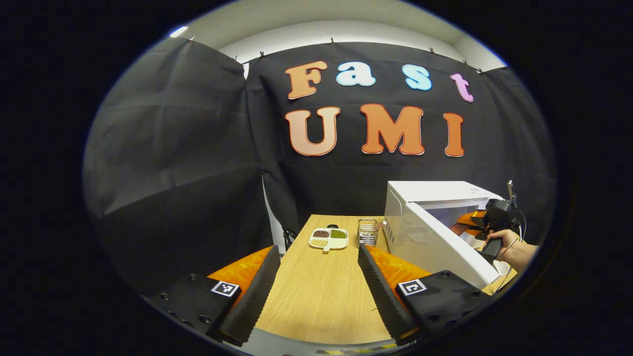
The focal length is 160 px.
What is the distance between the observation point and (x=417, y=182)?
56.4 centimetres

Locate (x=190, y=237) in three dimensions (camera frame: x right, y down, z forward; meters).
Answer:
(-0.544, 0.278, 0.479)

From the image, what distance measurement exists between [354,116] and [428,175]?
0.56 meters

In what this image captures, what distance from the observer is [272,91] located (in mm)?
860

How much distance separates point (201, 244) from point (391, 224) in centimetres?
81.7

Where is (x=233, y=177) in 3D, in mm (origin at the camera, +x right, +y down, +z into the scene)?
(-452, -23, 784)

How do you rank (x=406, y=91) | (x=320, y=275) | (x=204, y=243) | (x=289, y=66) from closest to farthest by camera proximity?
1. (x=320, y=275)
2. (x=204, y=243)
3. (x=406, y=91)
4. (x=289, y=66)

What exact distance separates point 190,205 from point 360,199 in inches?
34.31

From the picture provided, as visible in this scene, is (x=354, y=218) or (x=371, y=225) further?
(x=354, y=218)

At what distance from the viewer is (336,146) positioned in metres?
0.84

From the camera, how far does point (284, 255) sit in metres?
0.50

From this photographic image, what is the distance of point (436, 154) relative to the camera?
0.70 metres

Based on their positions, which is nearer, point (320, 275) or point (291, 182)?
point (320, 275)

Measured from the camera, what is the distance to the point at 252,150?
0.96m

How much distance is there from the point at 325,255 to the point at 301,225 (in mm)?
665

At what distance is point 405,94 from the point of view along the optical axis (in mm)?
666

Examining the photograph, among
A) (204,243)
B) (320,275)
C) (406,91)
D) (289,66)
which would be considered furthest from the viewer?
(289,66)

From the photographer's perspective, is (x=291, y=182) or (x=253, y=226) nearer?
(x=253, y=226)

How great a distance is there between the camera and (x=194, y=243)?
1.612 feet

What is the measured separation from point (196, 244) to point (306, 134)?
869 mm

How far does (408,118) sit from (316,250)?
2.815 feet

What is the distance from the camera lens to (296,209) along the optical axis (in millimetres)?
1136

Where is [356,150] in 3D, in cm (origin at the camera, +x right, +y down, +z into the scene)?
(21.7, -18.8, 81.2)
